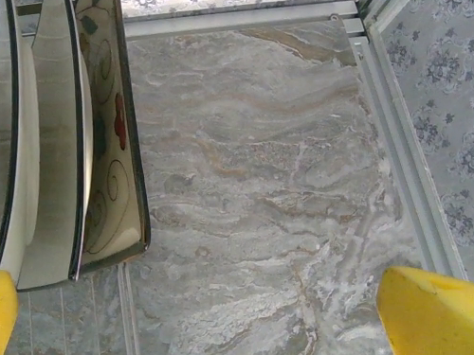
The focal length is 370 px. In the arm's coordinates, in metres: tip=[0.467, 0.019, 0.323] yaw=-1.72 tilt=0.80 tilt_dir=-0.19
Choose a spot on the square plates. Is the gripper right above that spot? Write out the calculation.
Square plates: at (46, 128)
Where the gripper would land: (185, 285)
Gap right in the image ≈ -0.084 m
Gap up in the image ≈ 0.090 m
Image right, in the arm's axes = (cos(yaw), sin(yaw)) = (cos(-1.72), sin(-1.72)) = (-0.149, -0.989)
Image up, in the arm's axes = (-sin(yaw), cos(yaw)) = (0.989, -0.149)
Move = gap right × image right + gap up × image up = -0.084 × (-0.149, -0.989) + 0.090 × (0.989, -0.149) = (0.102, 0.070) m
New position = tip + move = (0.467, 0.019) + (0.102, 0.070) = (0.569, 0.089) m
Length of the move = √(0.102² + 0.070²) = 0.124 m
Lined up (within 0.02 m)? 0.124 ≥ 0.02, so no
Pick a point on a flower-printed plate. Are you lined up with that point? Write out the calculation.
Flower-printed plate: at (110, 117)
Where the gripper would land: (185, 285)
Gap right in the image ≈ -0.052 m
Gap up in the image ≈ 0.109 m
Image right, in the arm's axes = (cos(yaw), sin(yaw)) = (cos(-1.72), sin(-1.72)) = (-0.149, -0.989)
Image up, in the arm's axes = (-sin(yaw), cos(yaw)) = (0.989, -0.149)
Move = gap right × image right + gap up × image up = -0.052 × (-0.149, -0.989) + 0.109 × (0.989, -0.149) = (0.116, 0.035) m
New position = tip + move = (0.467, 0.019) + (0.116, 0.035) = (0.583, 0.054) m
Length of the move = √(0.116² + 0.035²) = 0.121 m
Lined up (within 0.02 m)? 0.121 ≥ 0.02, so no
